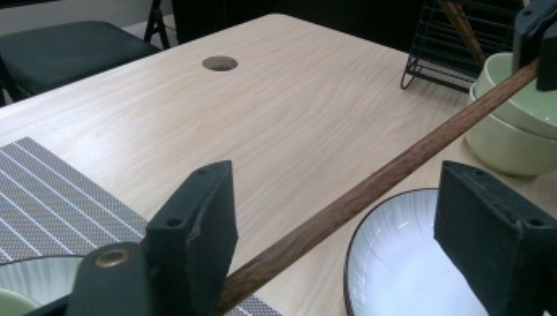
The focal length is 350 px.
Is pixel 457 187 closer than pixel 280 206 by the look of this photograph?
Yes

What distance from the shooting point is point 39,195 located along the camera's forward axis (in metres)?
0.292

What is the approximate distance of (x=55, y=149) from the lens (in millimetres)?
336

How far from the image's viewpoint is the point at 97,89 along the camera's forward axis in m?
0.424

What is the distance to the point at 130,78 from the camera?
0.450 metres

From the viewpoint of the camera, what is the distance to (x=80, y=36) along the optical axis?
3.520 ft

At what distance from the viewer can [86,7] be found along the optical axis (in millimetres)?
1454

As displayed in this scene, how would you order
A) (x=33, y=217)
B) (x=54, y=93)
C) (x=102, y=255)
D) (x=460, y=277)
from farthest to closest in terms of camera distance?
(x=54, y=93) → (x=33, y=217) → (x=460, y=277) → (x=102, y=255)

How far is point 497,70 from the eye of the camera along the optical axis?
0.353 meters

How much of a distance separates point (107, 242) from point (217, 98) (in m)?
0.221

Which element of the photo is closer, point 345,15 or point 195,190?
point 195,190

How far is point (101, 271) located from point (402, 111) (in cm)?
42.6

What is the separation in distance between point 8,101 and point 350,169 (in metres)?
1.003

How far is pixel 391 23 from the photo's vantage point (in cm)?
108.3

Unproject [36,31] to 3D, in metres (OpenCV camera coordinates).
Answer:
(-0.705, -0.369, 1.068)

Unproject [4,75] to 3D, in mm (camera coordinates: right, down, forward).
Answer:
(-616, -186, 826)

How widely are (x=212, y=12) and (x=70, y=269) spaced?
150.1cm

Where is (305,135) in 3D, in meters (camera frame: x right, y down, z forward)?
(0.030, -0.025, 0.381)

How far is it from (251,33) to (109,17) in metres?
1.230

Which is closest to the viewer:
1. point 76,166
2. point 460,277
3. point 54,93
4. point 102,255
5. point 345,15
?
point 102,255

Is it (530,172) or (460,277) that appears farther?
(530,172)

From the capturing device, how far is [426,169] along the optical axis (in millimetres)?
349

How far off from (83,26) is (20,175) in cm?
100.5
